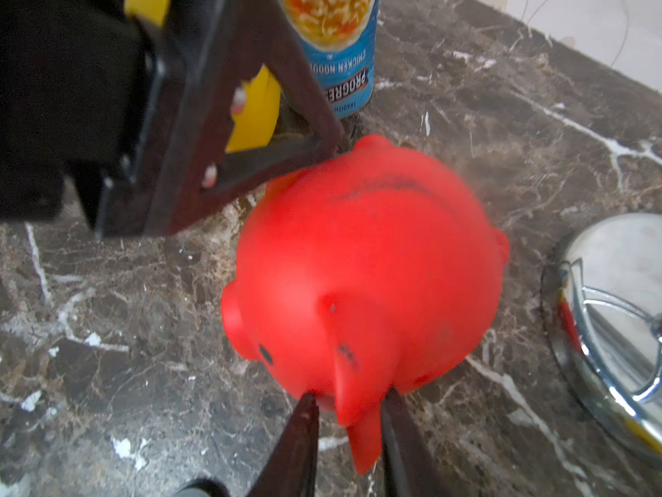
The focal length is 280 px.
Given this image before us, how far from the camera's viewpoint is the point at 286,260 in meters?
0.09

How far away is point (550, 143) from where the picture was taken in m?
0.23

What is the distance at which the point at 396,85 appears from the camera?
0.862 ft

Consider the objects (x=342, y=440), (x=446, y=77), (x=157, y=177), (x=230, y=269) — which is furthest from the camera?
(x=446, y=77)

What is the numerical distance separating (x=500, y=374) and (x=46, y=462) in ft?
0.84

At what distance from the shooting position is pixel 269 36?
0.06 meters

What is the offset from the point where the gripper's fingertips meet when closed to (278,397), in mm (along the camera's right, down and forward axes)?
(-37, 30, 68)

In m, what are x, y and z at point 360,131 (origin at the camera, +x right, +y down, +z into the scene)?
(0.027, -0.095, 0.241)

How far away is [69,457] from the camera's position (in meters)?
0.16

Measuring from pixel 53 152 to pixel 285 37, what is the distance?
51mm

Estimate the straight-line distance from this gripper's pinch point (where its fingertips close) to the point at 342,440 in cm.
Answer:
7.4

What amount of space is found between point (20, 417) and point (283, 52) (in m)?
0.23

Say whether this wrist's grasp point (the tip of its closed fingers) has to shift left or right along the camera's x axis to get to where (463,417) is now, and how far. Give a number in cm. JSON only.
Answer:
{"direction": "right", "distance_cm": 6.8}

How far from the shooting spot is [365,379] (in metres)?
0.07

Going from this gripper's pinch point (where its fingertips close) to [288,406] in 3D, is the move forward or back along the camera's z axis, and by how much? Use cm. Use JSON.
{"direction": "forward", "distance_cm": 6.6}

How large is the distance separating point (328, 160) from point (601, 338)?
0.576 ft

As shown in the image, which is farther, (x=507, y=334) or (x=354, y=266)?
(x=507, y=334)

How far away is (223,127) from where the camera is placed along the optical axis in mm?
68

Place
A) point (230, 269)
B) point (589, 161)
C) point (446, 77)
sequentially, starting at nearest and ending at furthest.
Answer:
point (230, 269) < point (589, 161) < point (446, 77)

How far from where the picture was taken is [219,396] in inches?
6.51

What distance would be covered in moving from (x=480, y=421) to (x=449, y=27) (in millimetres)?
350

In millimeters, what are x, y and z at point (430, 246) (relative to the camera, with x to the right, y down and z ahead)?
(32, -1, 86)

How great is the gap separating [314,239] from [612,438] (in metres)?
0.20

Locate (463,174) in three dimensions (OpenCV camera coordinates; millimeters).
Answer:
(108, -55, 218)

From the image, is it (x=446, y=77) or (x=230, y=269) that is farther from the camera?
(x=446, y=77)

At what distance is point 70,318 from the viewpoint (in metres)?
0.19

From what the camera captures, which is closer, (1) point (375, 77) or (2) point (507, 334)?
(2) point (507, 334)
